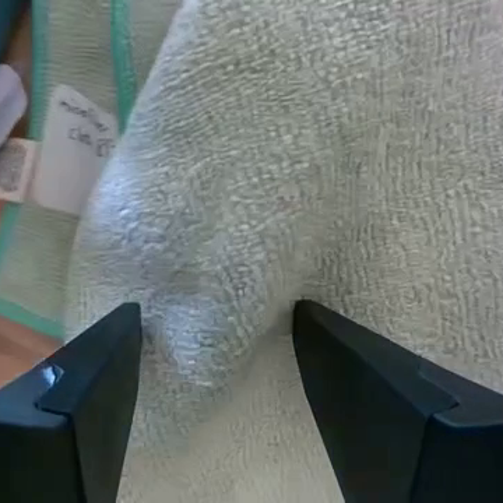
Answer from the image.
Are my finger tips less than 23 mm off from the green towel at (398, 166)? no
